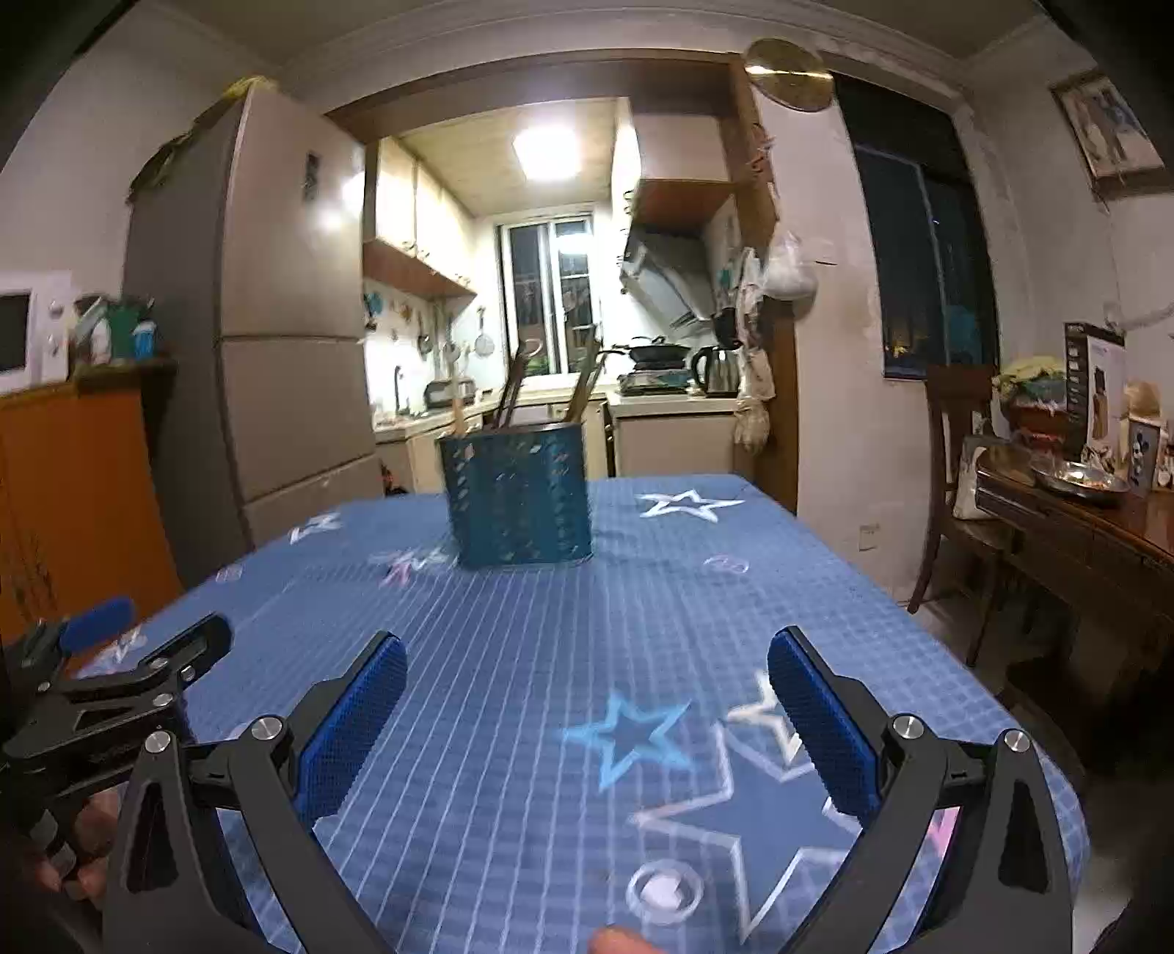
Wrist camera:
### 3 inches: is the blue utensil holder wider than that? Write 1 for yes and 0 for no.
1

